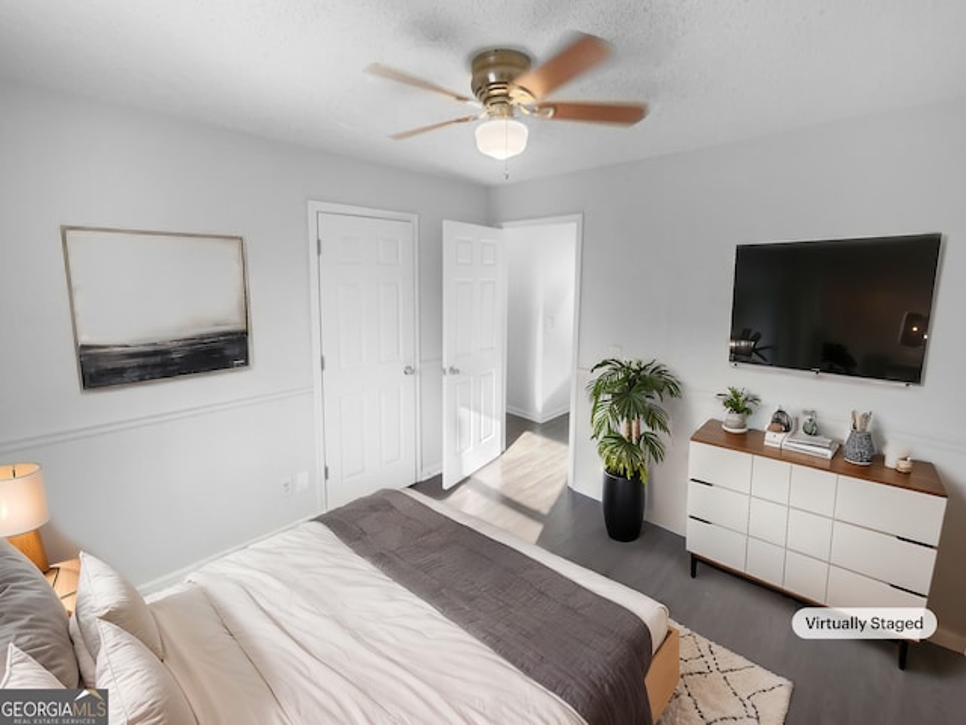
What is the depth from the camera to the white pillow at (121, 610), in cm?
127.7
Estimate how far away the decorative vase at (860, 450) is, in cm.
222.7
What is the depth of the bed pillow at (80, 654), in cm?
118.1
